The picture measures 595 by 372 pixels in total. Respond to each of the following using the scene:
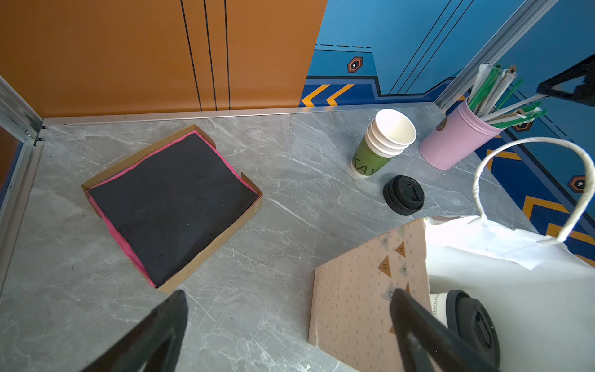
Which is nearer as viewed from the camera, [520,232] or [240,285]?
[520,232]

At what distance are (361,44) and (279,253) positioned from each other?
1.680 ft

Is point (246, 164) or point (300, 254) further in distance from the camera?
point (246, 164)

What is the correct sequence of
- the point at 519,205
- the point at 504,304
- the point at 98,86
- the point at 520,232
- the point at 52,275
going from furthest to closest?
the point at 519,205 > the point at 98,86 > the point at 52,275 > the point at 504,304 > the point at 520,232

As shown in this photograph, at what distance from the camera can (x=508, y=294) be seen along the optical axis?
26.1 centimetres

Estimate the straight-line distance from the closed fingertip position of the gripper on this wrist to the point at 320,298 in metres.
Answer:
0.251

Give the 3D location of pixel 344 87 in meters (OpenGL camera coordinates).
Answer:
(0.160, 0.268, -0.626)

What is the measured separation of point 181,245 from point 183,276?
0.141 feet

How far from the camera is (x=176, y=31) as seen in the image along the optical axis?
1.276 ft

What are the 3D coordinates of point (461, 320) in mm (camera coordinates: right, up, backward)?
(204, -154, -249)

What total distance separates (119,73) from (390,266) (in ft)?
1.842

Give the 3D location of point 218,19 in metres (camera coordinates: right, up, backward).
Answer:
(-0.137, 0.289, -0.393)

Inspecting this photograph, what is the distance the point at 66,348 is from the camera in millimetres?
276

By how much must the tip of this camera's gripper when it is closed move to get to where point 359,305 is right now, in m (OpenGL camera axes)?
(0.070, -0.068, -0.119)

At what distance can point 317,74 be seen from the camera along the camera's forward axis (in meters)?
0.559

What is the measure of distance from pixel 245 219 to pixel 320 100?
1.406ft

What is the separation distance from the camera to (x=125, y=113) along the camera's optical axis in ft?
1.610

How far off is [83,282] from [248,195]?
272 mm

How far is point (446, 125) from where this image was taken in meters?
0.545

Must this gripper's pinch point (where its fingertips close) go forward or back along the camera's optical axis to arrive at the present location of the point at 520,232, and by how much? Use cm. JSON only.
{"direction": "forward", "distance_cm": 8.7}

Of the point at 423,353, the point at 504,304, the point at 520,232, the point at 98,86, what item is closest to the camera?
the point at 423,353

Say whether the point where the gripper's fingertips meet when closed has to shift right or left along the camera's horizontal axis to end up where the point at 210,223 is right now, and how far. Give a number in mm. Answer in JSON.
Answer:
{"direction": "left", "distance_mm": 136}

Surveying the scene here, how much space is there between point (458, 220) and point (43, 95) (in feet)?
2.290

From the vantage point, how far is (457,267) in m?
0.268

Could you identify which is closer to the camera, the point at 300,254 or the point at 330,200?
the point at 300,254

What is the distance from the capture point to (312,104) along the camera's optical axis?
2.113 feet

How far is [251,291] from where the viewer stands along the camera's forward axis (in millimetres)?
354
